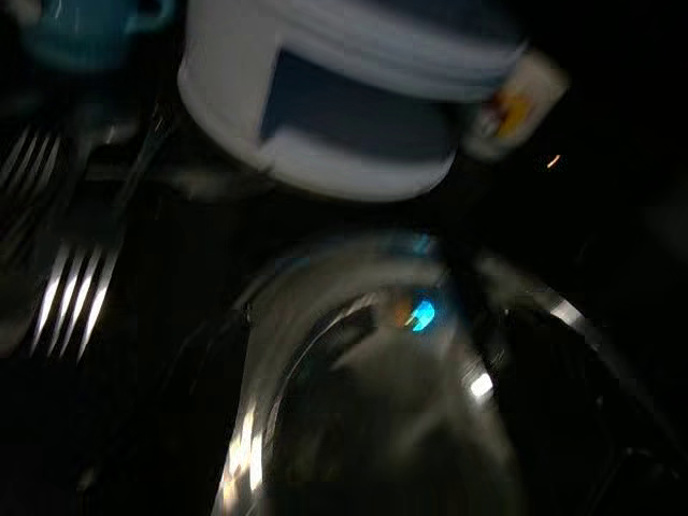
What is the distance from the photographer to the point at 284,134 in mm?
301

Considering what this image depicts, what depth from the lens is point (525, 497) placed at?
0.098 meters

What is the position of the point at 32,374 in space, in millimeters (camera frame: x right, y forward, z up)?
(-129, 179, -50)

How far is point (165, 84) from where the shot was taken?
0.332m

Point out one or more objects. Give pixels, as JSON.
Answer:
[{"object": "bowl", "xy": [366, 409]}]

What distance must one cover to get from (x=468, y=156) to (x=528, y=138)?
61 mm

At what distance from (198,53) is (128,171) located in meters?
0.091

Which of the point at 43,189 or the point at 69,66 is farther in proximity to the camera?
the point at 69,66

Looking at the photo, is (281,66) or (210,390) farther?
(281,66)

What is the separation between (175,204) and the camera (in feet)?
0.856

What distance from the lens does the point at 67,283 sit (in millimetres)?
200

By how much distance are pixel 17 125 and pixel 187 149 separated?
3.66 inches

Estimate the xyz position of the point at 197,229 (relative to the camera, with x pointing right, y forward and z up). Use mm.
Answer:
(-87, 255, 14)

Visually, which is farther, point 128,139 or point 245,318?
point 128,139

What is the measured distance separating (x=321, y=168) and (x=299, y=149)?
2.0 cm

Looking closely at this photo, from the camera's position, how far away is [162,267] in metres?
0.230

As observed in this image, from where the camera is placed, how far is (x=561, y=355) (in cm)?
8.4

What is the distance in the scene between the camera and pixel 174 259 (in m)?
0.235
